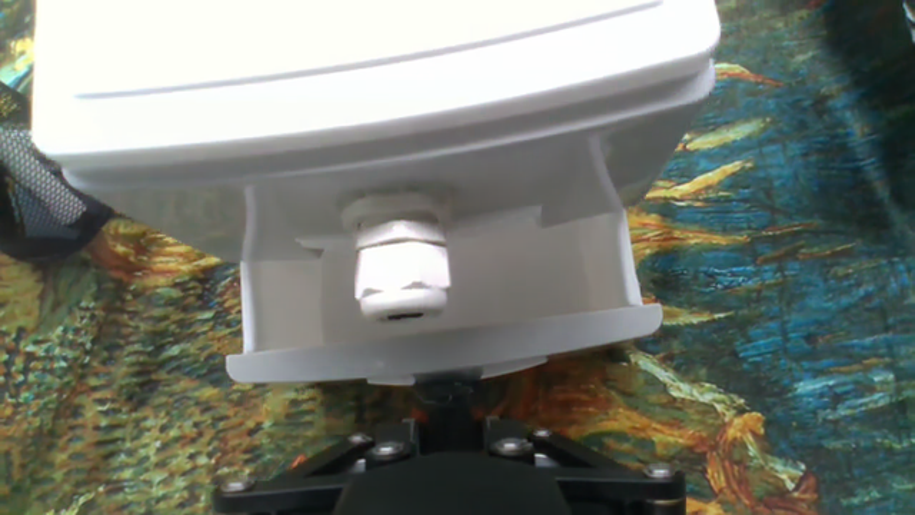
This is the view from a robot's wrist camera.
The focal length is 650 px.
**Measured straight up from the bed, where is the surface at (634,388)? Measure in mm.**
0 mm.

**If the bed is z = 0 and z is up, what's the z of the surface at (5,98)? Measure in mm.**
59 mm.

